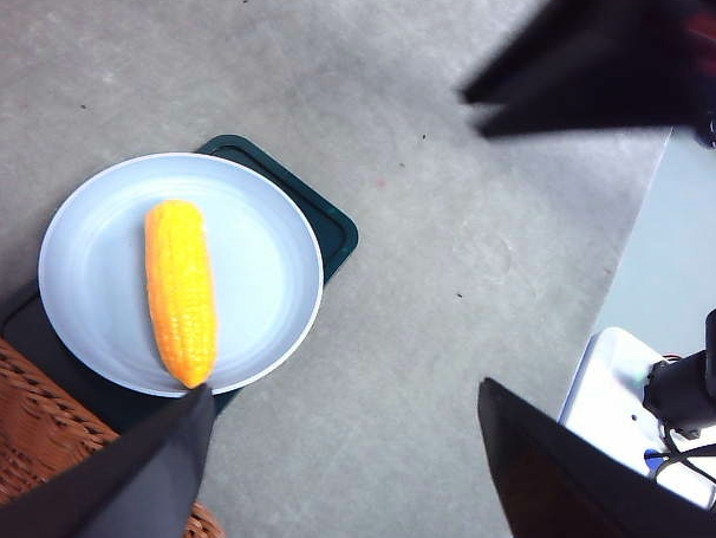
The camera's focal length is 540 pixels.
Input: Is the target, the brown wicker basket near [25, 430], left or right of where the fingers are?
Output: left
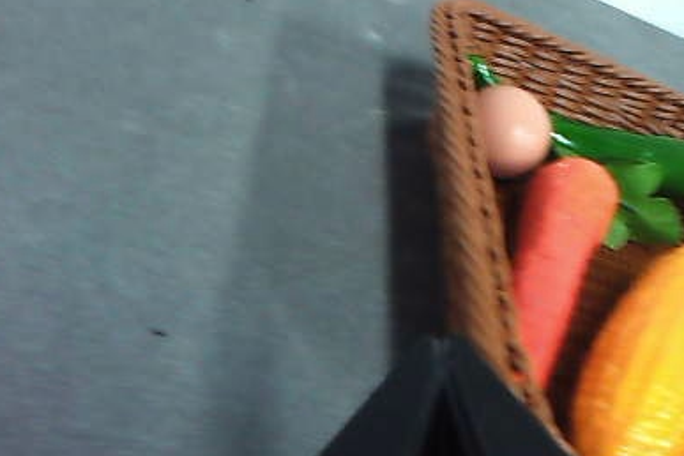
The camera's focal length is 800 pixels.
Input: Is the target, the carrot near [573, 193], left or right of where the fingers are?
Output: right
